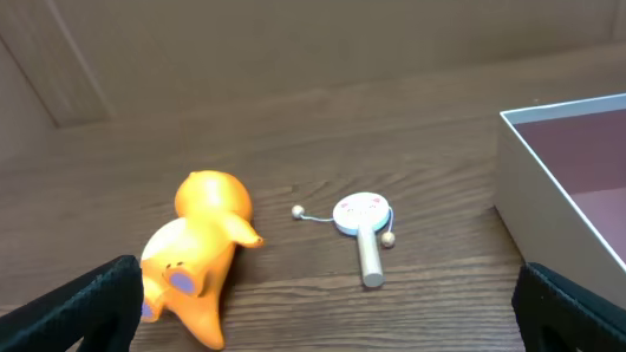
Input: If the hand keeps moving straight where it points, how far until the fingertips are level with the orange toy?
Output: The orange toy is 120 mm ahead.
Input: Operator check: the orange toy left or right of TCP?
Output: From what I can see, left.
